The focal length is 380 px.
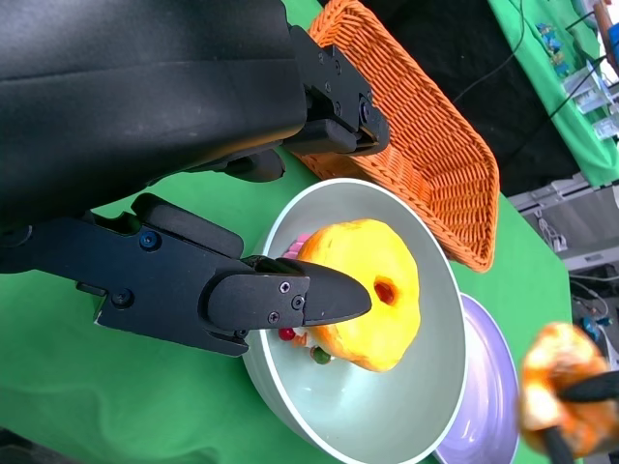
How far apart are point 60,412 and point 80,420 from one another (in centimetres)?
1.2

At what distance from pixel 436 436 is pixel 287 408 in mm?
130

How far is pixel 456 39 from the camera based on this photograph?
80.0 cm

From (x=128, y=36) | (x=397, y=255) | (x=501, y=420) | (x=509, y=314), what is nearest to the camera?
(x=128, y=36)

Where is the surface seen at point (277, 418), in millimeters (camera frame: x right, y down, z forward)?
(-31, 145, 298)

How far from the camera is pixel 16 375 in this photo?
0.718ft

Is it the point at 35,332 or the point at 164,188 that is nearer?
the point at 35,332

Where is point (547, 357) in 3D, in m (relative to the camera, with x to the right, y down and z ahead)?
(0.180, 0.096, 0.292)

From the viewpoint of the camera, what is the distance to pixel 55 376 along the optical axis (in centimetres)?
22.8

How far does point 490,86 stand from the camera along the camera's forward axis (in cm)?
85.1

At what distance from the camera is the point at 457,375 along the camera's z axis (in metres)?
0.306

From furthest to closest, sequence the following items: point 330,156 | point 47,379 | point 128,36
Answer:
1. point 330,156
2. point 47,379
3. point 128,36

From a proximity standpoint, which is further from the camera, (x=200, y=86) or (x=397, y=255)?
(x=397, y=255)

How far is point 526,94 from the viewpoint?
33.13 inches

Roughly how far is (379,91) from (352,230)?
0.857 ft

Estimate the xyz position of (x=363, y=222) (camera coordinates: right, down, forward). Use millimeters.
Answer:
(34, -7, 277)

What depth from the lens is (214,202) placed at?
0.324 meters

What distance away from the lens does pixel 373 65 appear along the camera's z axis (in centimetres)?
43.7

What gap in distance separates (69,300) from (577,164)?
3.525 feet

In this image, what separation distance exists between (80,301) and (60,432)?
0.255 ft

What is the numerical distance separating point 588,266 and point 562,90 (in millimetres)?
690

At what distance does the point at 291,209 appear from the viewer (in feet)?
0.858

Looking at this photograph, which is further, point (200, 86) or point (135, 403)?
point (135, 403)
